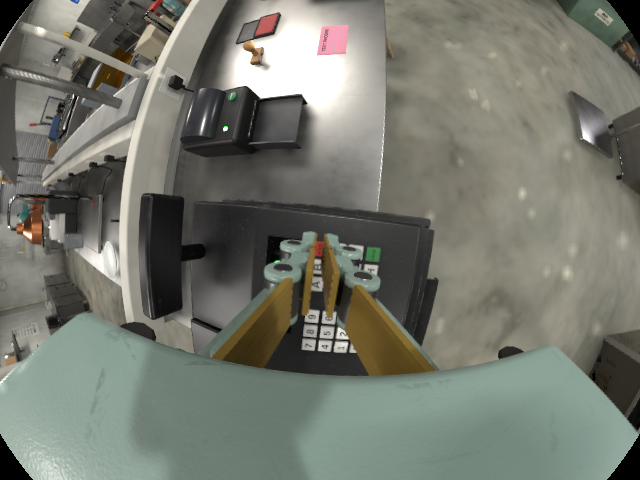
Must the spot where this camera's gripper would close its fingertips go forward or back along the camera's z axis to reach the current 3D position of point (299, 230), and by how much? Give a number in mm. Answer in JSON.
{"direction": "forward", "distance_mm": 93}

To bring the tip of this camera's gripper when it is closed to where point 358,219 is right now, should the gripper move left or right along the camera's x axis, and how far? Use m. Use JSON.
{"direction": "right", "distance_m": 0.052}

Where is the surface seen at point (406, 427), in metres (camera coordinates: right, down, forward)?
(0.011, 0.024, 0.020)

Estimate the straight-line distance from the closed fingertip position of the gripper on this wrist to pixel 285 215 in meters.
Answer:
0.11

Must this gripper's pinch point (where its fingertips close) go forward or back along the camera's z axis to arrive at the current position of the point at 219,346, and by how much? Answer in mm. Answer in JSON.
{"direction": "back", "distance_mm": 140}

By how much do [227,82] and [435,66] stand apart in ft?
4.57

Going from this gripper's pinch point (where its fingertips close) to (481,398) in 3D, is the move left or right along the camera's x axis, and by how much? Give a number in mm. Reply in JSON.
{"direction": "right", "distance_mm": 26}

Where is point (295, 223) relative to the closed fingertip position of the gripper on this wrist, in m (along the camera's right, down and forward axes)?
(-0.031, -0.036, 0.092)

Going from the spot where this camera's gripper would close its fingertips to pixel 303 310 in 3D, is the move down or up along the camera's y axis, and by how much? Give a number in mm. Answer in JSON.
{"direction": "down", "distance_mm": 29}

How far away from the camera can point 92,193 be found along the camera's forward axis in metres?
0.82

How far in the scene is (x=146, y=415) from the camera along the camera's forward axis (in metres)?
0.01

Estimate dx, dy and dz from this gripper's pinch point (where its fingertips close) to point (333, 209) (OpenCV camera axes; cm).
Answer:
(2.3, -6.4, 16.3)

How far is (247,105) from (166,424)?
0.53m

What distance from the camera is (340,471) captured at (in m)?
0.01

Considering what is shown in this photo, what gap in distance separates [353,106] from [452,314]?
1.28 metres

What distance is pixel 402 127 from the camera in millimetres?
1182

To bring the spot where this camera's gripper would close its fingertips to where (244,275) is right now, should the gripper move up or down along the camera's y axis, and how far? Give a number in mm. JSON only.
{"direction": "down", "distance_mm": 35}

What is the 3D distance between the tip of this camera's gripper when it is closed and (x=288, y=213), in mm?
110

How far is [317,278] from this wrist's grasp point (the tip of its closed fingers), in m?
0.10

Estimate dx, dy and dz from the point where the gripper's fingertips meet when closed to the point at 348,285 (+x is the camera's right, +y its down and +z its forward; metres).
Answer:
(0.016, 0.010, -0.079)
